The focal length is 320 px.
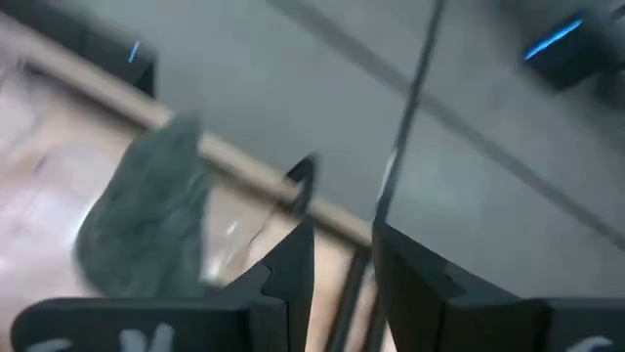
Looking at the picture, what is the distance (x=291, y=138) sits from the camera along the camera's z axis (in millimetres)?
1443

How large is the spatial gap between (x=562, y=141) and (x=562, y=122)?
0.21 m

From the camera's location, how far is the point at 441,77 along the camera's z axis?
81.91 inches

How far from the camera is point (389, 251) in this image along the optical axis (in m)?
0.09

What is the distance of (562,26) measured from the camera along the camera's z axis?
234.9 cm

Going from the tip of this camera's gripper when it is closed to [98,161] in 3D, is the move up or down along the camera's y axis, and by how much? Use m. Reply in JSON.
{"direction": "up", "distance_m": 0.037}

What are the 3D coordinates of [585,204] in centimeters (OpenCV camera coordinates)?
(203.6, 20.2, 234.9)

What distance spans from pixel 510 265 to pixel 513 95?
4.437 feet

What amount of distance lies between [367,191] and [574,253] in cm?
165.0

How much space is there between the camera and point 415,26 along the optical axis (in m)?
2.16

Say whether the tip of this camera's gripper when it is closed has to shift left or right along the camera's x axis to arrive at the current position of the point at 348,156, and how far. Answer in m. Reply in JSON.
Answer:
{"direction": "right", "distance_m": 0.159}

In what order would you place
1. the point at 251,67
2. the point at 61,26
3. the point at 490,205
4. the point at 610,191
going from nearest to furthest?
the point at 61,26
the point at 251,67
the point at 490,205
the point at 610,191

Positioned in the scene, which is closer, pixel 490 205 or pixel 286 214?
pixel 286 214

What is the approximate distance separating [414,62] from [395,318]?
2.19 m

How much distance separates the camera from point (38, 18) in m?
0.40

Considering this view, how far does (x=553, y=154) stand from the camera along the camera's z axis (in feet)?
7.79

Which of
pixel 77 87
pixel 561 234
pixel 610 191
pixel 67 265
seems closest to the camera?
pixel 67 265

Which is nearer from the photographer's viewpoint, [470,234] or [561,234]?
[470,234]

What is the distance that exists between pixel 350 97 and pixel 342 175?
46.1 cm

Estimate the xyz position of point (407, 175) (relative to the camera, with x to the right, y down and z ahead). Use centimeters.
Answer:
(49.3, -1.2, 165.8)

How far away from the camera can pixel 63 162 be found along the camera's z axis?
355 mm

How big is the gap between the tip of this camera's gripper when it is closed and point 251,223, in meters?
0.34

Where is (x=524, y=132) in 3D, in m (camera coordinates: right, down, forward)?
(1.549, -0.331, 2.303)

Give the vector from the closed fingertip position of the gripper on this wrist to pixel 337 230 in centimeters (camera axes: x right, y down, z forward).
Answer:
(2.5, 6.0, 36.6)

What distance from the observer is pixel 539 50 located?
241.3cm

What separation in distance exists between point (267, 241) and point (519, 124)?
8.149 ft
